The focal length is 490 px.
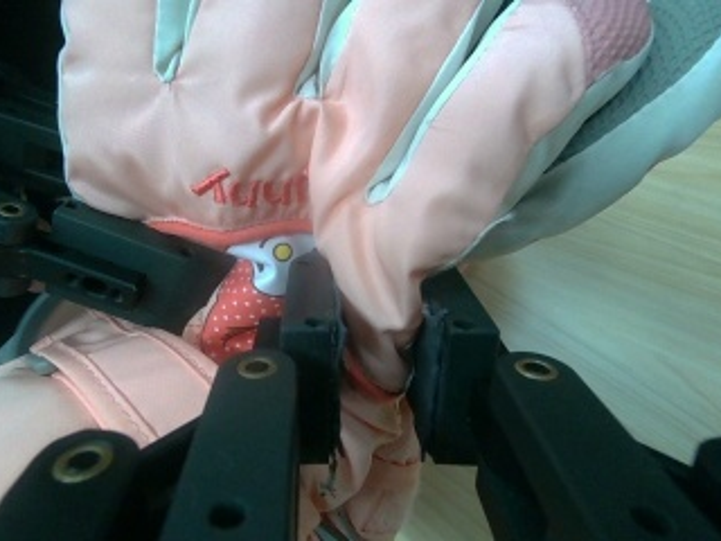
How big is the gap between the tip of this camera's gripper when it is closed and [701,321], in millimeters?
217

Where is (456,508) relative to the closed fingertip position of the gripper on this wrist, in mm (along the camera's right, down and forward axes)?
(46, 108, 127)

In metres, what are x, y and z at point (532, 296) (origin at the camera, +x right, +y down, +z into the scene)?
(0.097, 0.015, 0.286)

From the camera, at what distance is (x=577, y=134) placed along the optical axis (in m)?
0.088

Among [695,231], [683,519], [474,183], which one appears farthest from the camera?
[695,231]

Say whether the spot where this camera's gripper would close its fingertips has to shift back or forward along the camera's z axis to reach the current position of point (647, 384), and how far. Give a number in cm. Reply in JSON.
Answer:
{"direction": "forward", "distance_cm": 13.1}

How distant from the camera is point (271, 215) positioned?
0.091 m

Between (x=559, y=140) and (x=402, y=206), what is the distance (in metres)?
0.028

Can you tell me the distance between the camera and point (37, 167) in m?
0.117

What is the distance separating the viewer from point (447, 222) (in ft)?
0.252

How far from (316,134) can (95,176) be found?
44 mm

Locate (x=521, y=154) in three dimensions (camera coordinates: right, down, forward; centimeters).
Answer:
(2.4, -1.8, 7.7)

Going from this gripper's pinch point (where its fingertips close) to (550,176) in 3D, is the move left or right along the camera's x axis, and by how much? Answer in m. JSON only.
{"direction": "right", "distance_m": 0.034}

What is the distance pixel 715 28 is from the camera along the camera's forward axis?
3.12 inches

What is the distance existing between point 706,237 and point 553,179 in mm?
235

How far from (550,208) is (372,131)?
0.038 metres

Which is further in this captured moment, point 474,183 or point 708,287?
point 708,287

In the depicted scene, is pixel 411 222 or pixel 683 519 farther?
pixel 411 222

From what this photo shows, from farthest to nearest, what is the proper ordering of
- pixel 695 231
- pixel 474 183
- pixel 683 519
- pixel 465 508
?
pixel 695 231
pixel 465 508
pixel 474 183
pixel 683 519

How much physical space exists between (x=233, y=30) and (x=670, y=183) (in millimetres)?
294

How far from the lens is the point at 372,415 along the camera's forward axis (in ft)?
0.300

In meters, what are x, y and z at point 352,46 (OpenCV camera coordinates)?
(-0.001, -0.036, 0.079)

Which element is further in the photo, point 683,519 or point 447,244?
point 447,244

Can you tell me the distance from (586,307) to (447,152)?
228mm

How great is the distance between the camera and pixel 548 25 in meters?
0.074

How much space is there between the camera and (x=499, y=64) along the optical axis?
7.5 cm

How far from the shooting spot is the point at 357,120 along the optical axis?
0.261ft
